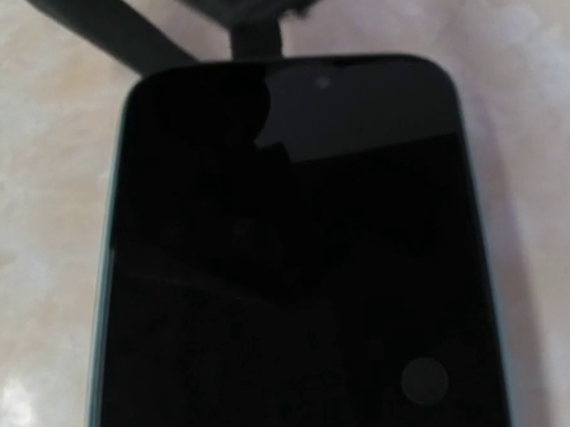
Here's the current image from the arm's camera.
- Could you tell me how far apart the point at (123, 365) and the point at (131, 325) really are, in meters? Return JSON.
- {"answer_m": 0.007}
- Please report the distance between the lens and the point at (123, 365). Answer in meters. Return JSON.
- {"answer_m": 0.108}
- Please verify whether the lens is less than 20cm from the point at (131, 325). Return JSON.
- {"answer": true}
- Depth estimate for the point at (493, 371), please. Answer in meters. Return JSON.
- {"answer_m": 0.103}
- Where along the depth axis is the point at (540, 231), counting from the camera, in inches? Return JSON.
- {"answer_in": 5.8}
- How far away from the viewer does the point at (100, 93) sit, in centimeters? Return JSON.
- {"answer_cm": 18.8}
